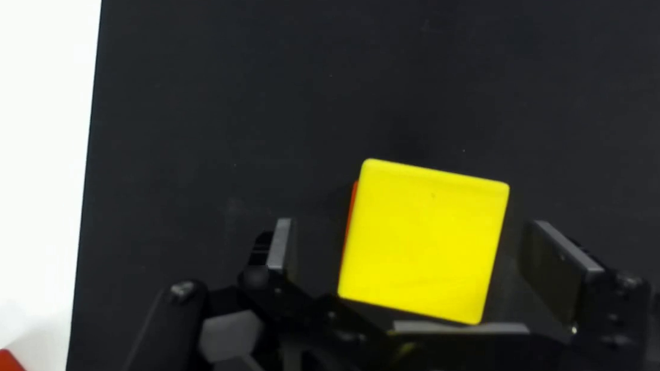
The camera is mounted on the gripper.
<question>Let me know the depth of pixel (551, 217). Measure in cm. Return JSON.</question>
<answer>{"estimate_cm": 25.1}</answer>
<question>What is the distance between the camera and the yellow block at (428, 230)? Measure in cm. Return JSON.</question>
<answer>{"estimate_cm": 16.8}</answer>
<question>What's nearer the camera in this picture, pixel (352, 331) or pixel (325, 71)? Return JSON.</question>
<answer>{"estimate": "pixel (352, 331)"}</answer>
<question>Need depth of pixel (420, 246) from the camera. Measure in cm. Return JSON.</question>
<answer>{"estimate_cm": 16.9}</answer>
<question>Along the viewing direction, how far away is pixel (630, 135)? Measure in cm. Return JSON.</question>
<answer>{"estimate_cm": 24.1}</answer>
<question>Checking: how far is pixel (126, 240) from my camera right now? Measure in cm. Return JSON.</question>
<answer>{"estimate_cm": 28.1}</answer>
<question>Using depth, how far is pixel (630, 135) from the yellow block at (428, 230)? Measure in cm. Return JSON.</question>
<answer>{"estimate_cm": 15.5}</answer>
